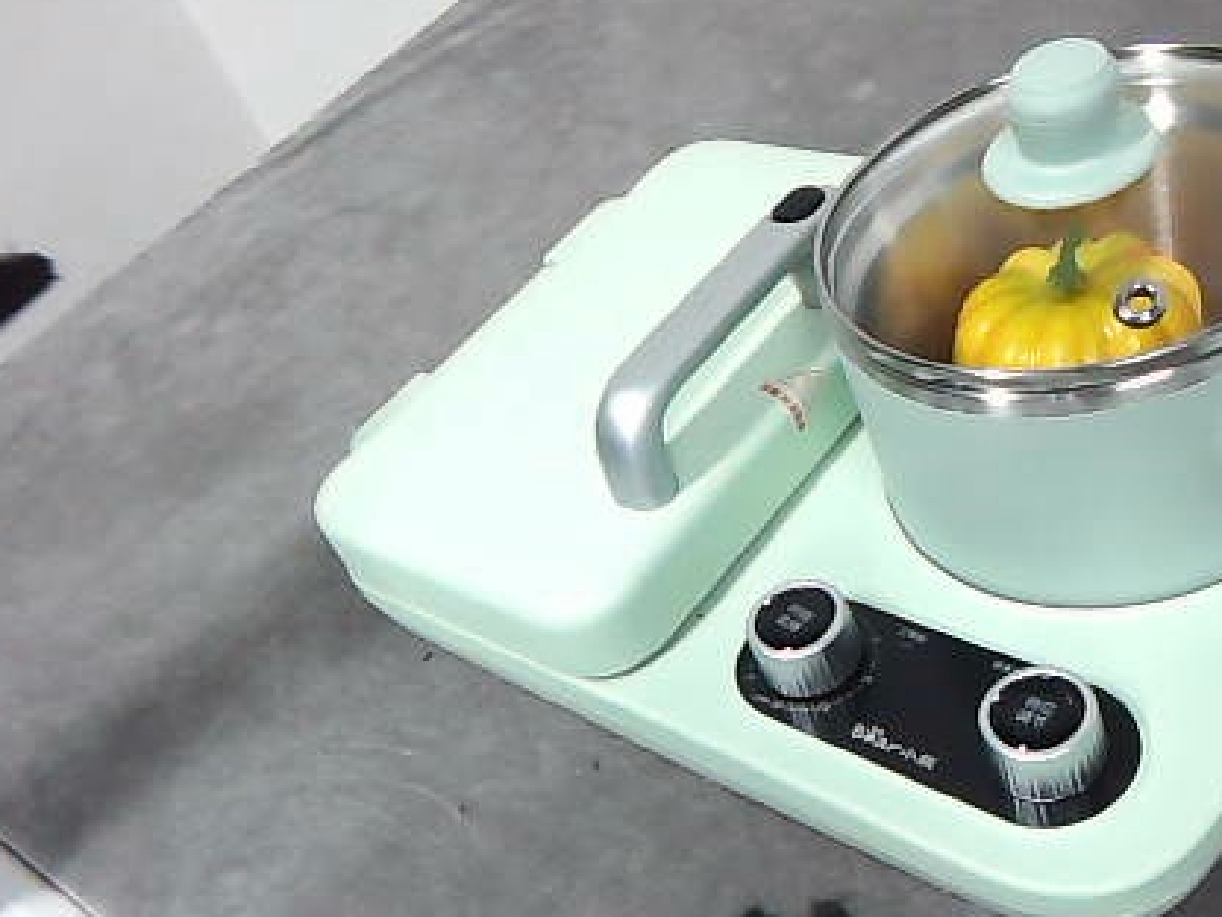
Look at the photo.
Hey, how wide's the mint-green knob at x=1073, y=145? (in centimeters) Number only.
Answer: 4.3
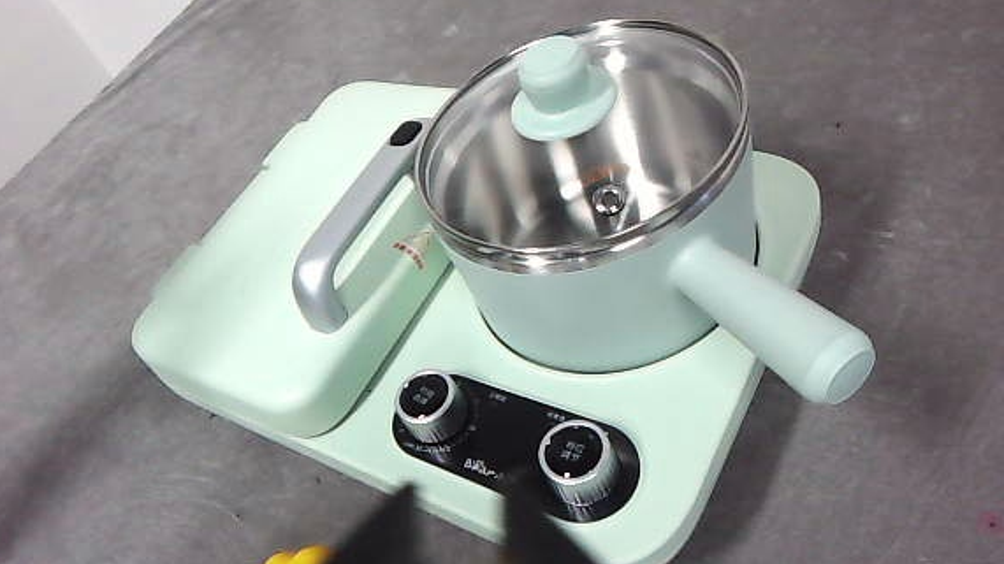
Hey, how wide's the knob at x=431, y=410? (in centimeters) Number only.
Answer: 3.7
